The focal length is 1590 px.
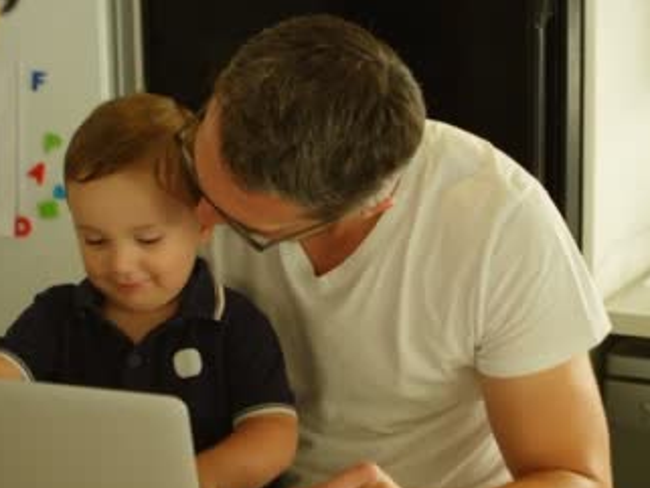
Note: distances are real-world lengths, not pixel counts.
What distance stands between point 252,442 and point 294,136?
286mm

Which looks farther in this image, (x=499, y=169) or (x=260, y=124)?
(x=499, y=169)

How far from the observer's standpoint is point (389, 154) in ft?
4.24

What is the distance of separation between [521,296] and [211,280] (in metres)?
0.29

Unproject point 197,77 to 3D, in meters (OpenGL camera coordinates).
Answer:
(-0.17, 0.22, -2.12)

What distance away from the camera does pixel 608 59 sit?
2.06 meters

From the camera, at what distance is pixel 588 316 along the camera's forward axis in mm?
1491

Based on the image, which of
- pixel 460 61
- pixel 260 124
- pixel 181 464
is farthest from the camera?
pixel 460 61

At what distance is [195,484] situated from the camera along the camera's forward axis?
104 cm

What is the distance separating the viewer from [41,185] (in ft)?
3.70

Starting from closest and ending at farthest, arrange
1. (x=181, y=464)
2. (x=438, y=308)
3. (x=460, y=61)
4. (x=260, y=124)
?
(x=181, y=464) < (x=260, y=124) < (x=438, y=308) < (x=460, y=61)

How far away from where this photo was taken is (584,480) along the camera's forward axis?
57.8 inches

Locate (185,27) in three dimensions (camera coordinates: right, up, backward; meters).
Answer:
(-0.18, 0.28, -2.09)

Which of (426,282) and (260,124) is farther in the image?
(426,282)

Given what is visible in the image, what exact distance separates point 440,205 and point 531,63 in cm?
48

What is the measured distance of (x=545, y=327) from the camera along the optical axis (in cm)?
147

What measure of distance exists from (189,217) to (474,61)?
2.52ft

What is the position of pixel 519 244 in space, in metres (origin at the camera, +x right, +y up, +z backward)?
(0.18, 0.00, -1.48)

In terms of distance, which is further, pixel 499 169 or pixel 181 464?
pixel 499 169

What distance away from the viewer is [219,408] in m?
1.42

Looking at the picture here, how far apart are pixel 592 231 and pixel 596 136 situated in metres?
0.12

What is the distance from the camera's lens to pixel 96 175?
121 centimetres

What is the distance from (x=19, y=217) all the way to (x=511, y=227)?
0.54 m
